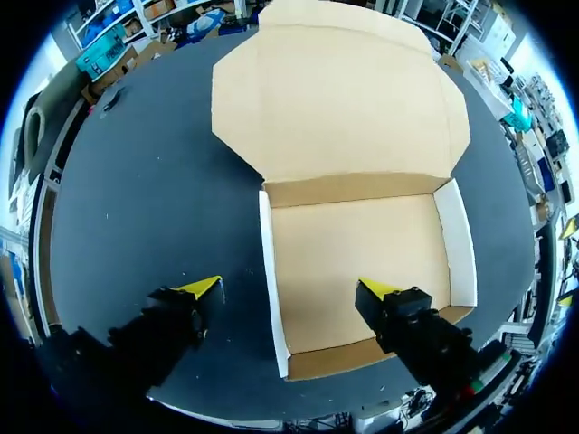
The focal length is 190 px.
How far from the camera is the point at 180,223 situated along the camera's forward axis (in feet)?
0.541

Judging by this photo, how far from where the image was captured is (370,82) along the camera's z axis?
0.118 metres

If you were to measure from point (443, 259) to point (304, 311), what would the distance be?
0.159m

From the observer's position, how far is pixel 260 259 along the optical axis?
6.21 inches

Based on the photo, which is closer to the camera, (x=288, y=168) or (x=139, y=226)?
(x=288, y=168)

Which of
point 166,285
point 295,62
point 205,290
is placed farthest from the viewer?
point 166,285

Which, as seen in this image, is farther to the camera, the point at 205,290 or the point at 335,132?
the point at 335,132

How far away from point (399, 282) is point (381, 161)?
4.39 inches

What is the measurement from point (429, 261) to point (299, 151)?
167 mm

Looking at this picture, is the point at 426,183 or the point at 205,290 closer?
the point at 205,290

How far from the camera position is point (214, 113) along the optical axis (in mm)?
117

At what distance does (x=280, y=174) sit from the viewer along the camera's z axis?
0.134 meters

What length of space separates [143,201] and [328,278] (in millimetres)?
213

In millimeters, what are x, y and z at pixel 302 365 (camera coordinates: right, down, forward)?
(9, 118, 112)

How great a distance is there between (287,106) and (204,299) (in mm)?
131

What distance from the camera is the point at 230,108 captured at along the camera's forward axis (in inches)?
4.62

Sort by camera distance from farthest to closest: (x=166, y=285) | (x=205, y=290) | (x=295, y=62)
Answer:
(x=166, y=285) > (x=295, y=62) > (x=205, y=290)

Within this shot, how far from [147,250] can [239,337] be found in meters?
0.128

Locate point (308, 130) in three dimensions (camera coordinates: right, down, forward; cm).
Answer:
(1.2, -5.8, 12.6)

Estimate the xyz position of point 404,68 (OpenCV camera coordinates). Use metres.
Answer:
(0.105, -0.133, 0.114)

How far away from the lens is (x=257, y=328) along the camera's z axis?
14.1cm

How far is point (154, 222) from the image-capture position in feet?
0.540

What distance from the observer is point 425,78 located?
0.380 ft
